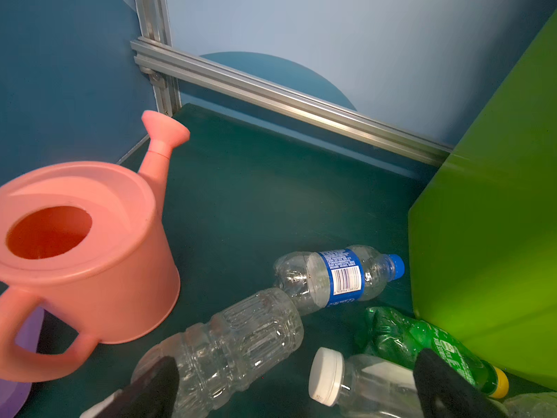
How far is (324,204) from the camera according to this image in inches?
14.58

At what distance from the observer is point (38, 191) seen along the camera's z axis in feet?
0.53

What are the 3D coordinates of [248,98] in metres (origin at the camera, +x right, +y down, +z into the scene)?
(-0.047, -0.163, 0.393)

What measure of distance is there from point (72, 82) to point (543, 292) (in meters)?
0.52

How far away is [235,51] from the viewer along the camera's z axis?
40.3cm

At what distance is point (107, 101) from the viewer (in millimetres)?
365

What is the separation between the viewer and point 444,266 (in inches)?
9.95

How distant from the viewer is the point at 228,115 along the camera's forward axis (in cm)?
47.2

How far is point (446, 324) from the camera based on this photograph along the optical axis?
235 millimetres

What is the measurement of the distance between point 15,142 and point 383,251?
0.45m

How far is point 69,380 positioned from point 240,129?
1.277 ft

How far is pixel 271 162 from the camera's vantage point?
0.41 m

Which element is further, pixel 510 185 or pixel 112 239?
pixel 510 185

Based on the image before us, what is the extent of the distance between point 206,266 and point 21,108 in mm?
243

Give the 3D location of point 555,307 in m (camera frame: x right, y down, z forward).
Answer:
(0.215, 0.070, 0.162)

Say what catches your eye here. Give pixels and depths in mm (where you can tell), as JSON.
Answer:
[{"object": "clear ribbed bottle", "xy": [230, 344]}, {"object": "white-capped bottle", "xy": [360, 387], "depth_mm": 175}]

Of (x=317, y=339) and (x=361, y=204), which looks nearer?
(x=317, y=339)

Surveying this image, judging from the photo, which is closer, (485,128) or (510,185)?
(510,185)
